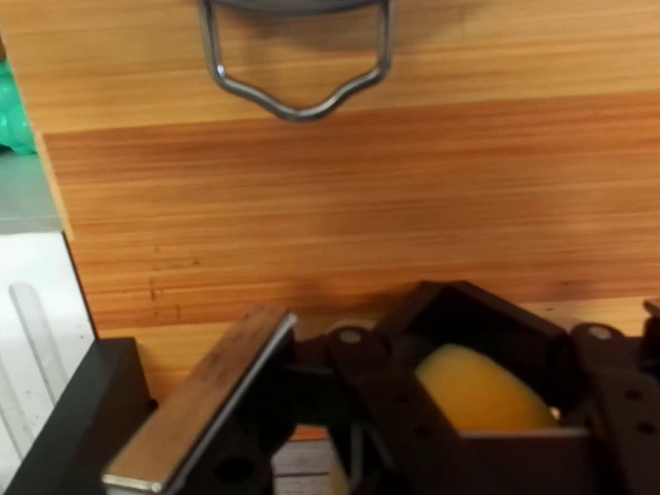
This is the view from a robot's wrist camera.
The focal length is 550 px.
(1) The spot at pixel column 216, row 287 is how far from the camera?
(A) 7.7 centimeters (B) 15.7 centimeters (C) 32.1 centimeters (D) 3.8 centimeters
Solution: B
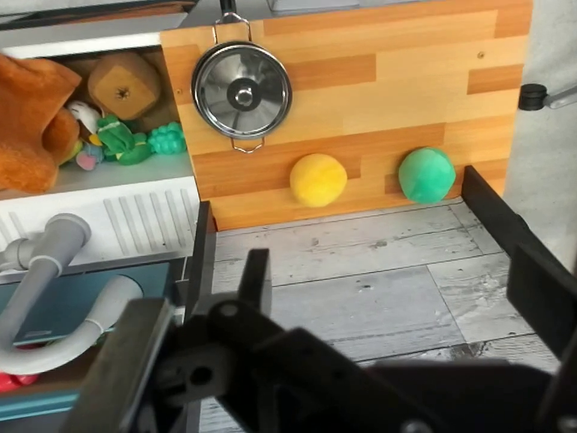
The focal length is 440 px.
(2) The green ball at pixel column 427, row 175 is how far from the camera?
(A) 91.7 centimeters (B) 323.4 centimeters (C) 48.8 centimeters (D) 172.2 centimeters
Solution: C
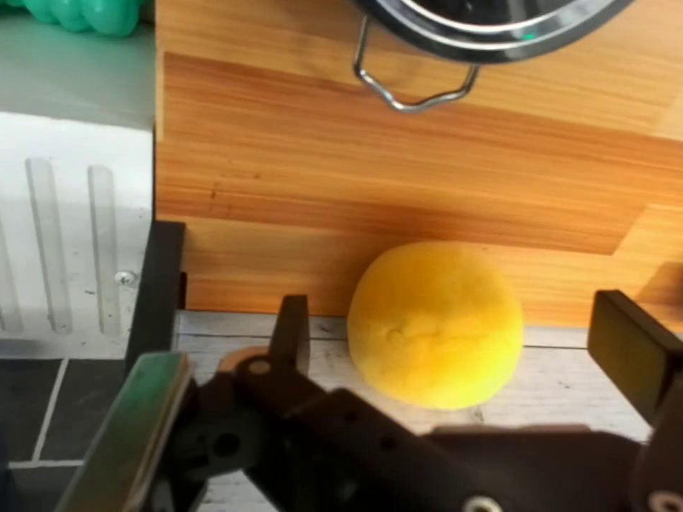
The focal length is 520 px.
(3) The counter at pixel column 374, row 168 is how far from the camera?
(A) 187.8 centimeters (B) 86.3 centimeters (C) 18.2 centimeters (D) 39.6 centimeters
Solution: C
